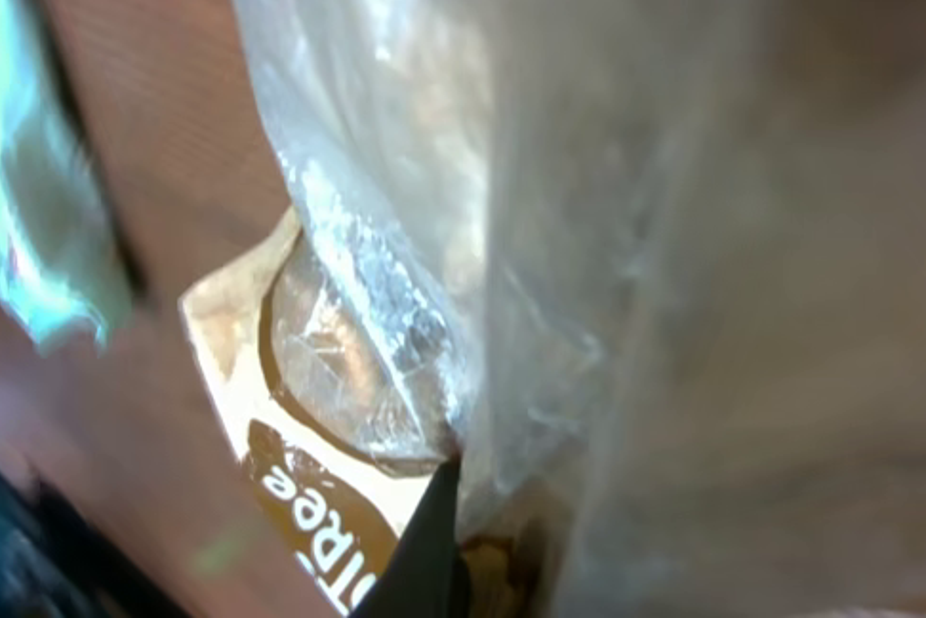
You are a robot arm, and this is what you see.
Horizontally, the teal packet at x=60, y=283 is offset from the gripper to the left.
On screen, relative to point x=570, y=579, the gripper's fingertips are higher.
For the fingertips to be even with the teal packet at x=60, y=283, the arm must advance 12 cm.
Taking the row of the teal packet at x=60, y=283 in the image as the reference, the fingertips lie below it.
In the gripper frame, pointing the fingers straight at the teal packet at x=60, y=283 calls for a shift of 16 cm left and 2 cm down.
